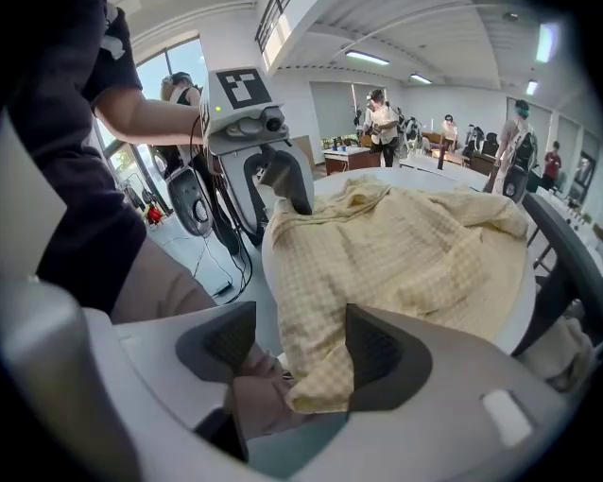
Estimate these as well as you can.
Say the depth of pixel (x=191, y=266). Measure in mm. 1325 mm
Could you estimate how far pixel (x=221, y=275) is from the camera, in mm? 1150 mm
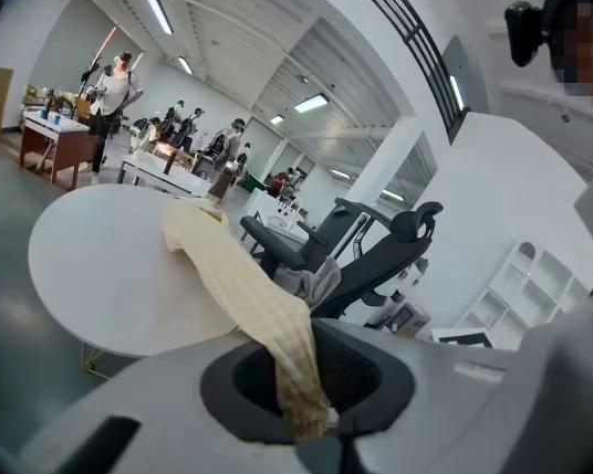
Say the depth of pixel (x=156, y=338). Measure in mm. 147 mm
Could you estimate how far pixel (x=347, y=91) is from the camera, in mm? 2017 mm
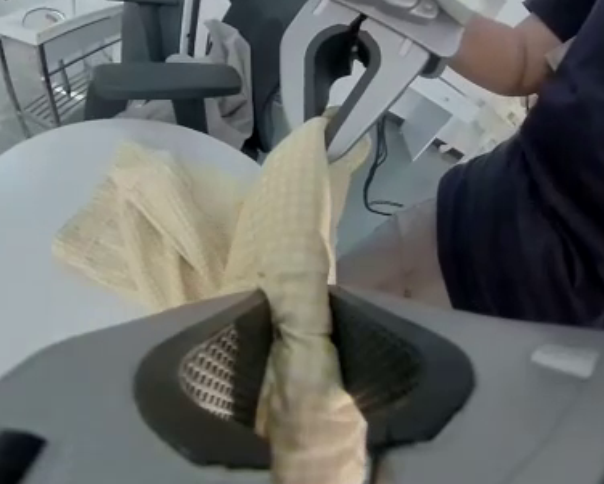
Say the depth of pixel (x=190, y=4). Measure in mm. 548 mm
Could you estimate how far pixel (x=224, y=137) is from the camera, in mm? 543 mm
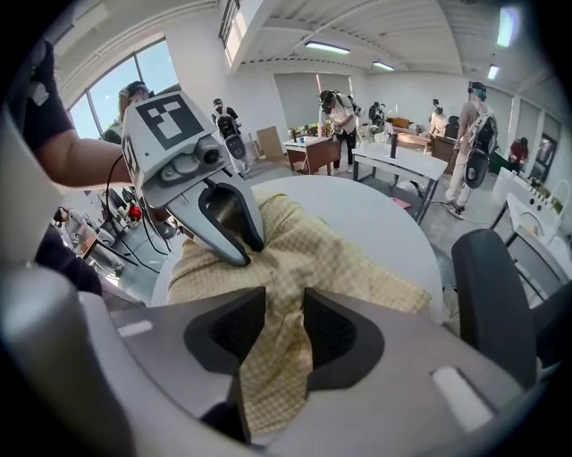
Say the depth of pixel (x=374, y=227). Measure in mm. 172 mm
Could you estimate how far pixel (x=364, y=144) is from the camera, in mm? 952 mm
